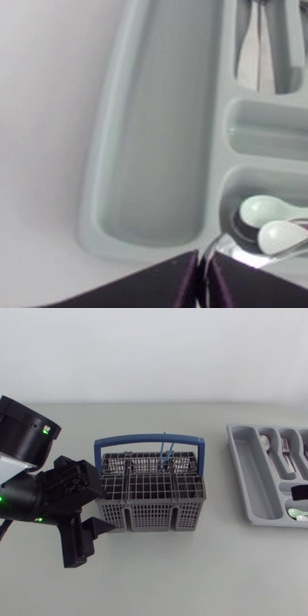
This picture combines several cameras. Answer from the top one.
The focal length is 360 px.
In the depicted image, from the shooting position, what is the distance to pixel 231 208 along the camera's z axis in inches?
9.93

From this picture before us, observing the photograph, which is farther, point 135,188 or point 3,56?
point 3,56

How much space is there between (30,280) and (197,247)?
13.0 cm

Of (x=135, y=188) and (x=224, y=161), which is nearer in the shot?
(x=224, y=161)

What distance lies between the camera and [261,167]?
0.232 m

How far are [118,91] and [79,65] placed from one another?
8.6 centimetres

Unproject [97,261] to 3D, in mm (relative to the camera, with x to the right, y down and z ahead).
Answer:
(-42, 77, 253)

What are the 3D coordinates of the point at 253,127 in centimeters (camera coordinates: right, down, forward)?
(7.6, -2.1, 27.1)

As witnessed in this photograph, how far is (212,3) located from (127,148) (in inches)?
7.25

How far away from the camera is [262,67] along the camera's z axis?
31.2cm

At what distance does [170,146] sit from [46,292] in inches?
5.82

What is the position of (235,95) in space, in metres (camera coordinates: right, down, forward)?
(0.058, -0.042, 0.251)

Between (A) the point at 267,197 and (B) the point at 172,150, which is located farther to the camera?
(B) the point at 172,150

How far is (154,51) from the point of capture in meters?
0.328

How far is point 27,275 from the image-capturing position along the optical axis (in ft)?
0.823

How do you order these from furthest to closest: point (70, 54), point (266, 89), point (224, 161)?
point (70, 54)
point (266, 89)
point (224, 161)

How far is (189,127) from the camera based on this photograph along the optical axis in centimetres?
29.1

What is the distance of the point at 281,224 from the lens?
0.242 meters

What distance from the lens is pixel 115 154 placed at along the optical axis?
0.267 metres

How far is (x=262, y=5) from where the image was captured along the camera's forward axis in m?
0.343

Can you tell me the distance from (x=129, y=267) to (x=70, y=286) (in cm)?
4.6

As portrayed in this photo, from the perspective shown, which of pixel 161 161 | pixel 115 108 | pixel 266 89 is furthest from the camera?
pixel 266 89

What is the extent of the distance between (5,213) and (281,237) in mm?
213
